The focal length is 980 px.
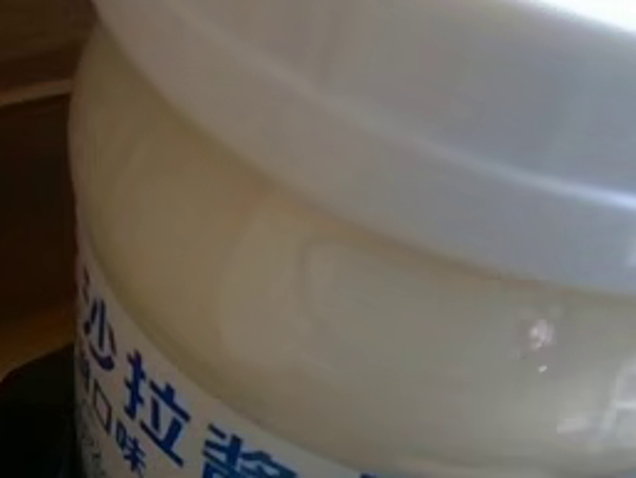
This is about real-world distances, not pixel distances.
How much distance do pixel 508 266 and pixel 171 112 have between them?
21mm

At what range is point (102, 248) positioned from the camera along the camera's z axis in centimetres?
6.2

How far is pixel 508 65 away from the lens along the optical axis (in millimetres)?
48

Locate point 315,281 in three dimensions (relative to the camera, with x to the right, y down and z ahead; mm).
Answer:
(0, 2, 54)

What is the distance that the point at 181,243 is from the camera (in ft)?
0.187

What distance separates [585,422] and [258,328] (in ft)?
0.066

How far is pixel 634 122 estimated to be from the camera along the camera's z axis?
0.049m

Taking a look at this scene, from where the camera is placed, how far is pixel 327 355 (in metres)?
0.056

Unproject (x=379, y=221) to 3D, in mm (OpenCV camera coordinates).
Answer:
(3, -1, 52)

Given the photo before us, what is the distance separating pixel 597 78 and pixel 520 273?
0.035 ft

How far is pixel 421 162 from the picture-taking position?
0.051 meters

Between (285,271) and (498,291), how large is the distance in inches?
0.46

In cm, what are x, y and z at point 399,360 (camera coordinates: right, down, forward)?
(0.5, 0.7, 5.5)

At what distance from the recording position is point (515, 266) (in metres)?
0.052

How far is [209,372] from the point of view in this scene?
0.059 m

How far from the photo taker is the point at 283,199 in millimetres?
54

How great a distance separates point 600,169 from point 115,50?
0.029m
